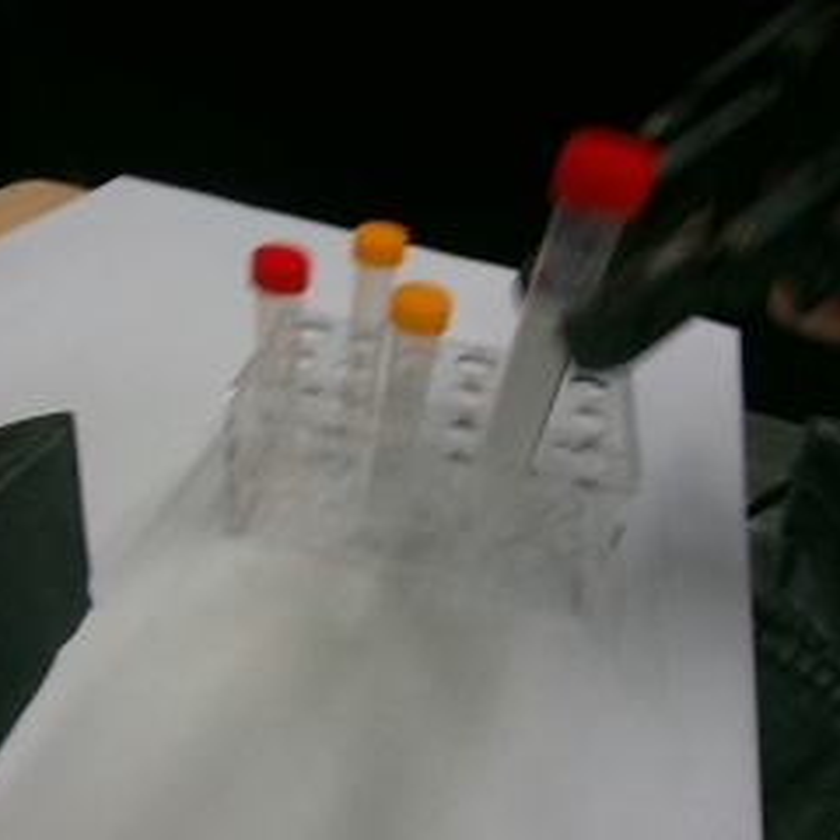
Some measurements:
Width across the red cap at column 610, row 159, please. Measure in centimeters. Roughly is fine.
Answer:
2 centimeters, roughly.
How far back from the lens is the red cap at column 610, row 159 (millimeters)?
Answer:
About 169 millimeters from the camera.
